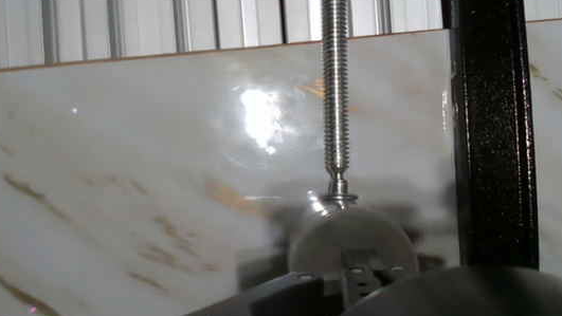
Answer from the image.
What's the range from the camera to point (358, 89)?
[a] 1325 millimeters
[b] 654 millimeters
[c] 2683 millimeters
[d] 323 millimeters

d

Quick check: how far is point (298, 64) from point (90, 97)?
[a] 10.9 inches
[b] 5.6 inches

b

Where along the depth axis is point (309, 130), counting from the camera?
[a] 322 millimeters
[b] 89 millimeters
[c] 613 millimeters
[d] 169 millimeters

a

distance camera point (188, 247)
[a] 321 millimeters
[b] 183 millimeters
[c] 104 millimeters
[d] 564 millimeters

a

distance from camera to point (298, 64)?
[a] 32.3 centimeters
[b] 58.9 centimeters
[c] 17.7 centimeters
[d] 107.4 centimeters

a

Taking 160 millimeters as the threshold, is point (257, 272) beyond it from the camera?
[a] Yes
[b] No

a

